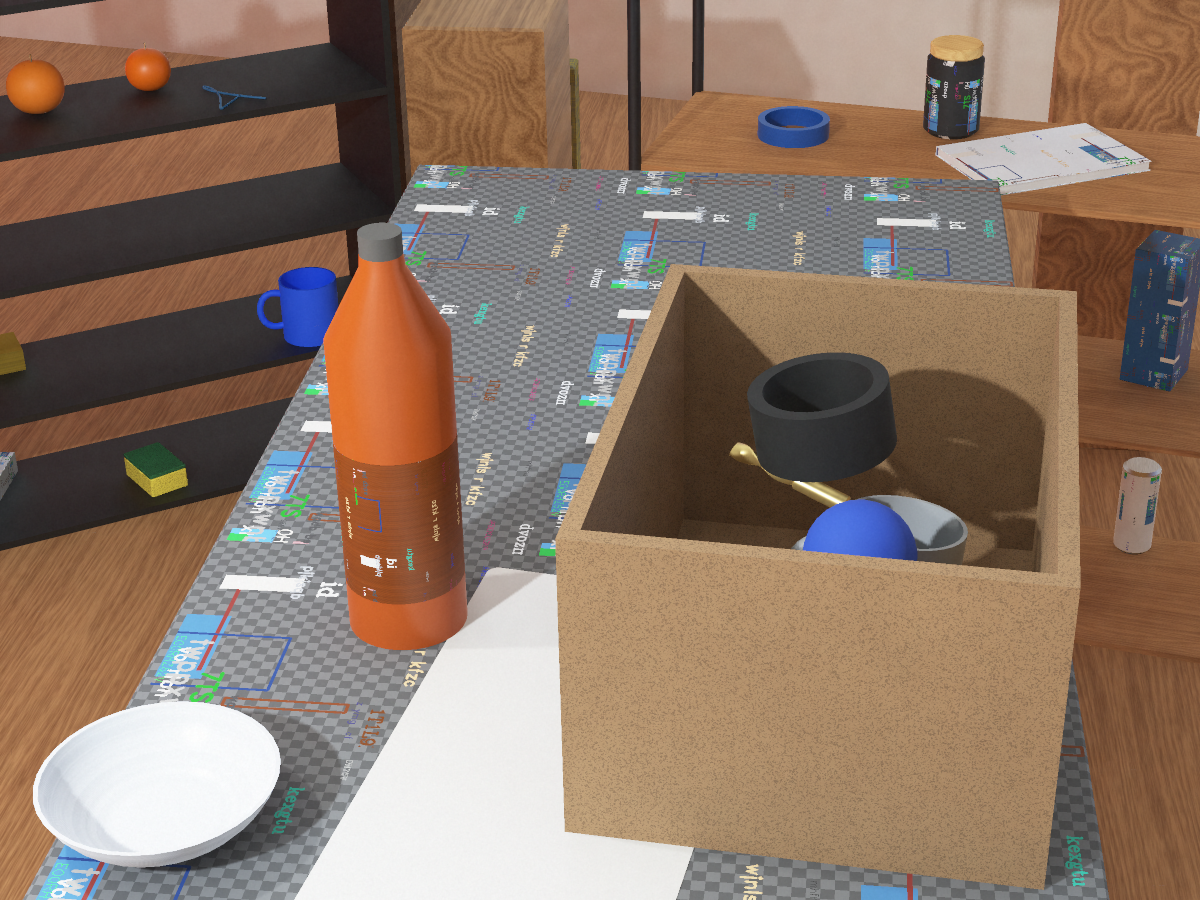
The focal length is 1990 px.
the surface at 1005,798 depth - 1.2m
camera-to-bowl seen at 157,783 distance - 1.3m
the bottle seen at 396,452 depth value - 1.4m
shallower of the surface at 592,693 and the surface at 999,405 - The surface at 592,693
